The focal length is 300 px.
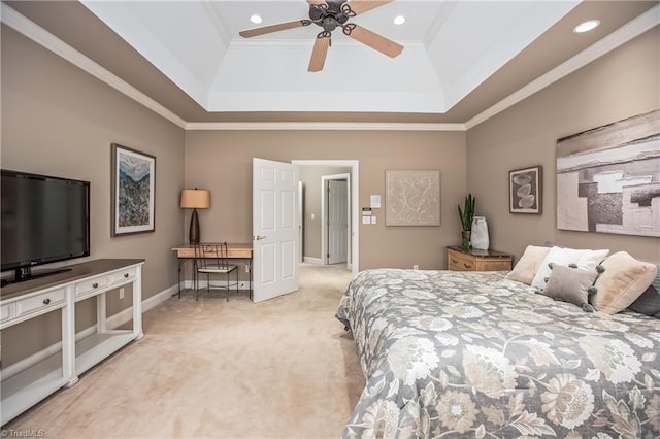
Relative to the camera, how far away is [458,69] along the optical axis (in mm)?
3592

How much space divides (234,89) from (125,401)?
11.7 feet

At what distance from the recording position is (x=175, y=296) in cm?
432

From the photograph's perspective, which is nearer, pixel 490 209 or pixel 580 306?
pixel 580 306

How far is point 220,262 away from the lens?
181 inches

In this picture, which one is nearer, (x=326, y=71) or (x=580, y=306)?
(x=580, y=306)

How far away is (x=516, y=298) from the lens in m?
2.03

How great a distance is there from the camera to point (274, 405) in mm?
1930

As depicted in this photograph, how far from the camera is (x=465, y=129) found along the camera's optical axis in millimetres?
4707

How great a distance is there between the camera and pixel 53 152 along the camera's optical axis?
97.5 inches

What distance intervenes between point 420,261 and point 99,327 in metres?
4.07

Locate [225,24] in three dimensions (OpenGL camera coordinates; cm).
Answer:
(-112, 209, -325)

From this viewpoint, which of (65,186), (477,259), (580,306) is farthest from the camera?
(477,259)

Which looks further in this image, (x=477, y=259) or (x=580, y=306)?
(x=477, y=259)

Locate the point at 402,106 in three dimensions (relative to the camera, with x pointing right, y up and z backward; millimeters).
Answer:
(990, 1537, -4141)

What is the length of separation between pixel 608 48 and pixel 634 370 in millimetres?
2478

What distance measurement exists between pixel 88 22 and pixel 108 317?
8.61 ft

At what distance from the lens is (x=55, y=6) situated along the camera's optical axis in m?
2.06

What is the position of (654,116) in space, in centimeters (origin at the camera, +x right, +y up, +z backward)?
(223, 71, -209)

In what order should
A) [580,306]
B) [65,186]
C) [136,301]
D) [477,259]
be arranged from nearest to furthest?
[580,306] → [65,186] → [136,301] → [477,259]

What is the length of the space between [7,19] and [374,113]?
3527mm

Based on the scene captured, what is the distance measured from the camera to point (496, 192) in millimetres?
3963

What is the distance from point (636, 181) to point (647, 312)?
1.02 metres
